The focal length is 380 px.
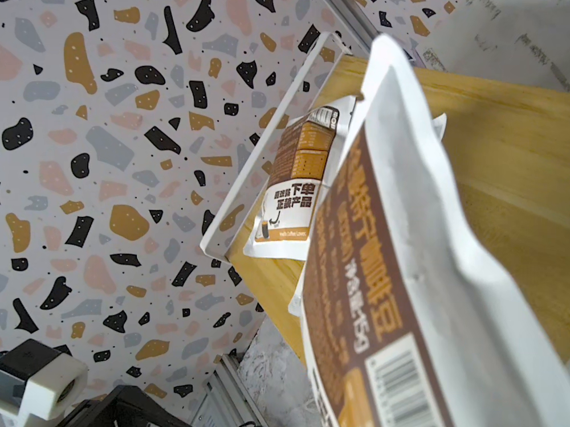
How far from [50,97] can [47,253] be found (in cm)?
23.0

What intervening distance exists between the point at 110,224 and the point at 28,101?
198 mm

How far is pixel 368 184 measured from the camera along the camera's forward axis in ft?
0.307

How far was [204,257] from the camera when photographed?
831mm

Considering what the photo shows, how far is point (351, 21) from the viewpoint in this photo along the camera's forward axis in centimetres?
80.1

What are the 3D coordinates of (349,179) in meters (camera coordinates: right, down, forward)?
(0.018, -0.008, 0.104)

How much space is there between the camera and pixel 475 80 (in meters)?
0.220

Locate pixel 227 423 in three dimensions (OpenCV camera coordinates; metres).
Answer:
(-0.114, 0.407, 0.796)

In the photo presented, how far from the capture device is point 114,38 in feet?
2.232

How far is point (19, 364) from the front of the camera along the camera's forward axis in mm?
302

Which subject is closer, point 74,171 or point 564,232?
point 564,232

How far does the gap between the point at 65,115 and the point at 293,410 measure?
0.573m

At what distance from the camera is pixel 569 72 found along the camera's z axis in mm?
288

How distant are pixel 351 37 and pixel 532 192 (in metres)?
0.739

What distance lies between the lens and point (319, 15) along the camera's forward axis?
793mm

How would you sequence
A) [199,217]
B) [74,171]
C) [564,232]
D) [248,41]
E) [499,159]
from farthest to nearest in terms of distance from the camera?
[199,217], [248,41], [74,171], [499,159], [564,232]

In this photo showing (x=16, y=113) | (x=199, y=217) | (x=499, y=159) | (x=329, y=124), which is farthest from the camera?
(x=199, y=217)

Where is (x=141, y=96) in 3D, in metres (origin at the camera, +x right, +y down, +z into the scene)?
(-0.223, -0.173, 0.715)

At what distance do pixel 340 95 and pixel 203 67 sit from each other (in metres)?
0.470

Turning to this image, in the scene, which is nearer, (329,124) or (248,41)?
(329,124)

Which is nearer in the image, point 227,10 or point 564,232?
point 564,232

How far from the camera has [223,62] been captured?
74.9 cm
